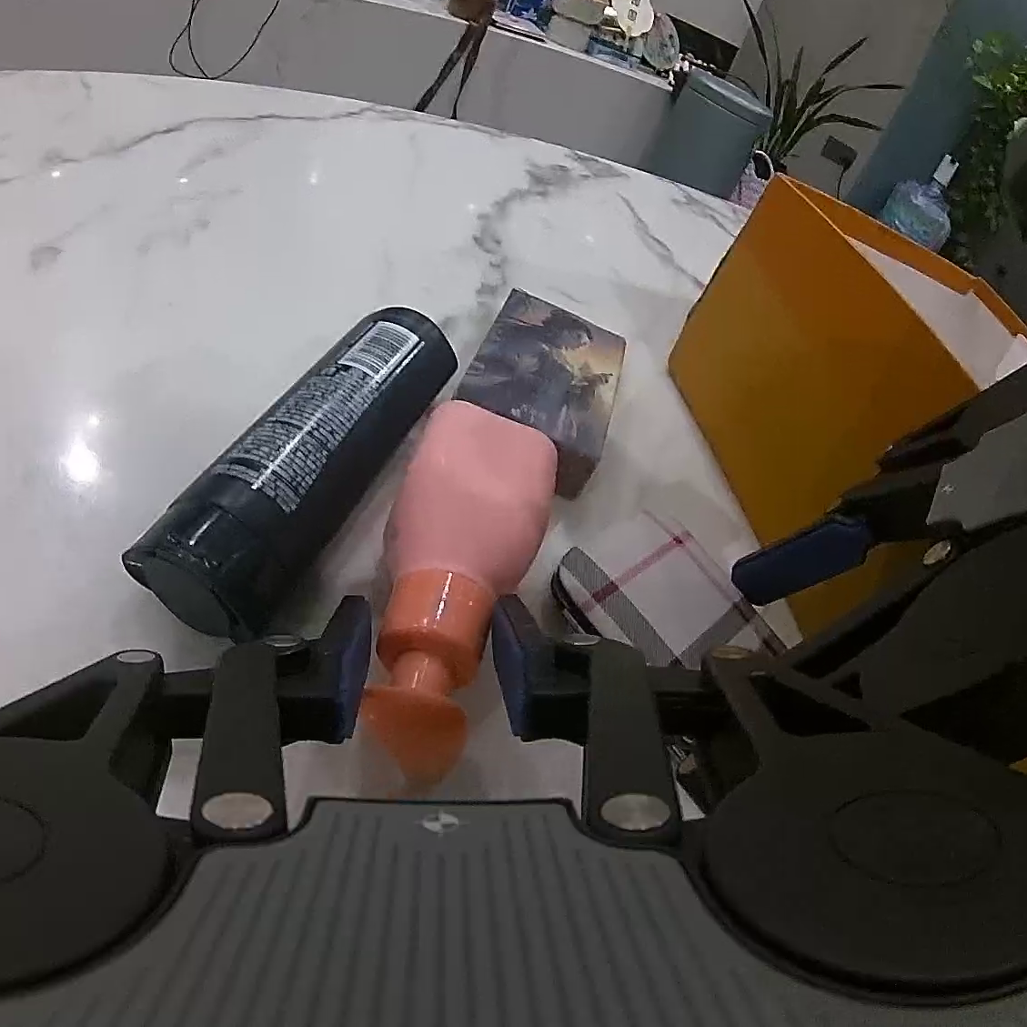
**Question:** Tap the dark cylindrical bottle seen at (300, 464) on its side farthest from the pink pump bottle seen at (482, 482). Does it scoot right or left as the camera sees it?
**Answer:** right

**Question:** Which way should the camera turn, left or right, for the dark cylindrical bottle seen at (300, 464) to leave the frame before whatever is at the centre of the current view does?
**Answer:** right

